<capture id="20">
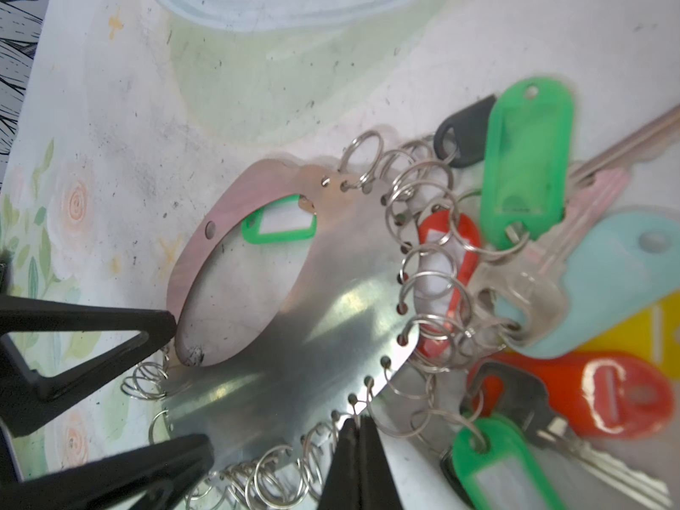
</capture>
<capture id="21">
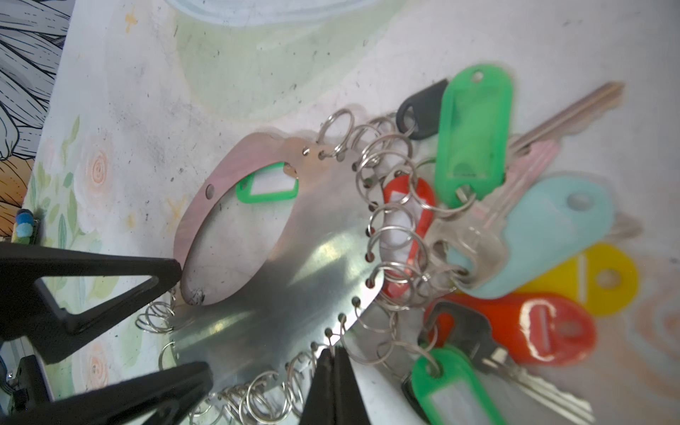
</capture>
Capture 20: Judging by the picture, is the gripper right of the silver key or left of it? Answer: left
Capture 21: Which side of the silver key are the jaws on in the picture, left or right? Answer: left
